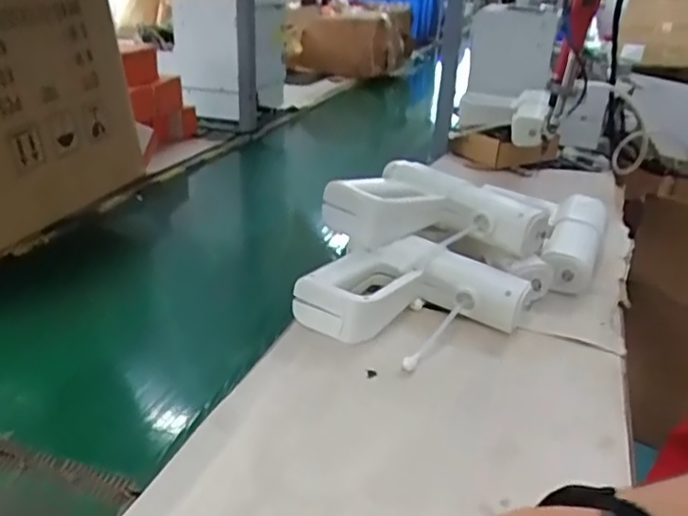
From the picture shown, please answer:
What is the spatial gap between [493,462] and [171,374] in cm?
134.2

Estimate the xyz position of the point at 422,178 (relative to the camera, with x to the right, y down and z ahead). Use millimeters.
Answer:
(99, -100, 817)

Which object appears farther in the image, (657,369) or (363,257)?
(657,369)

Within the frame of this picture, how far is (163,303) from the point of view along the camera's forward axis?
1.63 m

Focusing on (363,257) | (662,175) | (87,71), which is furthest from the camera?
(662,175)

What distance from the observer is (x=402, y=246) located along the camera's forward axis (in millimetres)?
741

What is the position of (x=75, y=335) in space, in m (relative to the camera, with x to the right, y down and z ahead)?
(-0.666, 0.191, 1.615)

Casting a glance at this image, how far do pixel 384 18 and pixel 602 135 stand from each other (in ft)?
2.86

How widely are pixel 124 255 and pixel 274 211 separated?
38.4cm

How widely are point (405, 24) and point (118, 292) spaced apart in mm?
1193

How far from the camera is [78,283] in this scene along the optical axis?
1553 mm

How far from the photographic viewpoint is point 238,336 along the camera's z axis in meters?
1.74

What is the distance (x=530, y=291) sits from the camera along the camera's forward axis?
752 millimetres

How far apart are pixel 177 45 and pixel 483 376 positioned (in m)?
1.11

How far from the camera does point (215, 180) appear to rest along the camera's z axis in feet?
4.69

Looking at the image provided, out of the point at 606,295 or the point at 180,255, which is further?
the point at 180,255

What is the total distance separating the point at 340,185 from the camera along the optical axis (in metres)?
0.72

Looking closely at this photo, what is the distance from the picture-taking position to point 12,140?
0.74 m

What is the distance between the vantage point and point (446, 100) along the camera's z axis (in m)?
1.23

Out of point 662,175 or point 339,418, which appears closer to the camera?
point 339,418

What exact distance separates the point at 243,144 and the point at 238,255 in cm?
33.8

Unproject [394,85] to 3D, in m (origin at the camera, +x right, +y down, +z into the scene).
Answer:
(0.157, -0.536, 2.025)

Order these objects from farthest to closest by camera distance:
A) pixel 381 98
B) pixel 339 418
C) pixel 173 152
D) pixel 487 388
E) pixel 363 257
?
1. pixel 381 98
2. pixel 173 152
3. pixel 363 257
4. pixel 487 388
5. pixel 339 418
